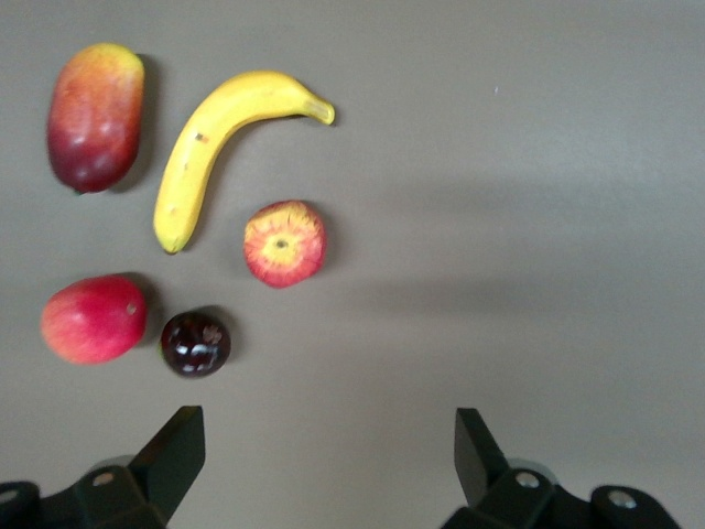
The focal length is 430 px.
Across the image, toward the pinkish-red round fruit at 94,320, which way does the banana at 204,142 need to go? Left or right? left
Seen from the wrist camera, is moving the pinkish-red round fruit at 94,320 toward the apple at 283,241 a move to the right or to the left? right
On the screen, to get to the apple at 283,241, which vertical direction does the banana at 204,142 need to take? down
